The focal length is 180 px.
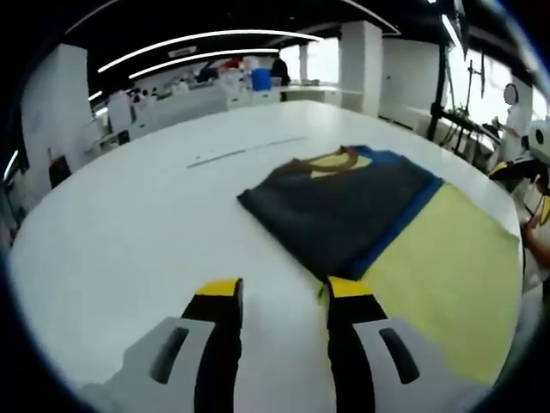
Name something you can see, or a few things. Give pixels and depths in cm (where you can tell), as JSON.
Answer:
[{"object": "folded garment", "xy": [344, 201], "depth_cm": 20.8}, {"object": "large white round table", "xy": [130, 215], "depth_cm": 22.4}, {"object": "yellow template", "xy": [439, 250]}, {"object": "thin strip", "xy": [245, 151], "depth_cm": 35.9}]

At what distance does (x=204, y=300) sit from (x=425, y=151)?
0.573m

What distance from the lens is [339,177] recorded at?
25.2 centimetres

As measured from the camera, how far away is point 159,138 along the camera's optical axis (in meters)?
0.562

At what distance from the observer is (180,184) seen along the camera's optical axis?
0.906 ft

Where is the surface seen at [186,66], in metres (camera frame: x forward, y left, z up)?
(3.904, 3.021, 4.291)

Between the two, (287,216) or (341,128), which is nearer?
(287,216)

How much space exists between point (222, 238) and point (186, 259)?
46 mm

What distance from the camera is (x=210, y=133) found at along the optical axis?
49.0 centimetres

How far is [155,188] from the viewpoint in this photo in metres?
0.274

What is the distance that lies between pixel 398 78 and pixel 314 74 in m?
2.529

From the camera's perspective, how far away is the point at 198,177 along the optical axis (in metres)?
0.289

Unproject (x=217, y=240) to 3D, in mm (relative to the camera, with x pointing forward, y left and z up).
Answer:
(188, 71, -40)

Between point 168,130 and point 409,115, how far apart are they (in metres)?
4.674

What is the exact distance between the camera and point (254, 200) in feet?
0.729

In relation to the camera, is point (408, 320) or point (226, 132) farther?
point (226, 132)

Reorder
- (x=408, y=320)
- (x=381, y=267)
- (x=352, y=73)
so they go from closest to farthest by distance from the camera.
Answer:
(x=408, y=320) < (x=381, y=267) < (x=352, y=73)

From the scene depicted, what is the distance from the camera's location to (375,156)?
12.47 inches
